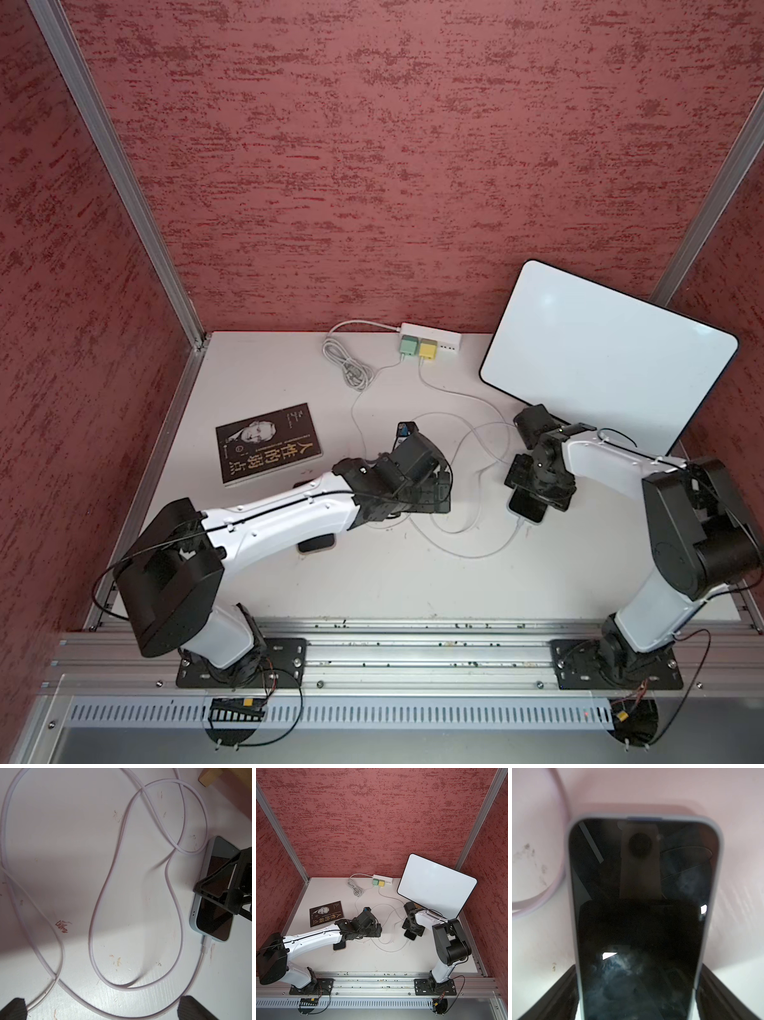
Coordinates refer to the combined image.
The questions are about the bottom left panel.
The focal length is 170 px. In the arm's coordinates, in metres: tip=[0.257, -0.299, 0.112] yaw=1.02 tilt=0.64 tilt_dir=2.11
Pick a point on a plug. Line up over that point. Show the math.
Plug: pixel (204, 943)
Where the gripper would land: (74, 965)
Gap right in the picture ≈ 0.200 m
Gap up in the picture ≈ 0.018 m
Picture right, in the arm's axes = (cos(yaw), sin(yaw)) = (cos(1.02), sin(1.02)) = (0.523, 0.852)
Picture up, in the arm's axes = (-sin(yaw), cos(yaw)) = (-0.852, 0.523)
Move = gap right × picture right + gap up × picture up = 0.200 × (0.523, 0.852) + 0.018 × (-0.852, 0.523) = (0.089, 0.180) m
New position = tip + move = (0.257, -0.299) + (0.089, 0.180) = (0.346, -0.119) m
Length of the move = √(0.089² + 0.180²) = 0.201 m
Already lined up (within 0.02 m)? 0.201 ≥ 0.02, so no
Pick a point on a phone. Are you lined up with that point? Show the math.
Phone: pixel (210, 922)
Where the gripper would land: (74, 965)
Gap right in the picture ≈ 0.202 m
Gap up in the picture ≈ 0.047 m
Picture right, in the arm's axes = (cos(yaw), sin(yaw)) = (cos(1.02), sin(1.02)) = (0.523, 0.852)
Picture up, in the arm's axes = (-sin(yaw), cos(yaw)) = (-0.852, 0.523)
Move = gap right × picture right + gap up × picture up = 0.202 × (0.523, 0.852) + 0.047 × (-0.852, 0.523) = (0.066, 0.197) m
New position = tip + move = (0.257, -0.299) + (0.066, 0.197) = (0.323, -0.102) m
Length of the move = √(0.066² + 0.197²) = 0.208 m
Lined up (within 0.02 m)? 0.208 ≥ 0.02, so no
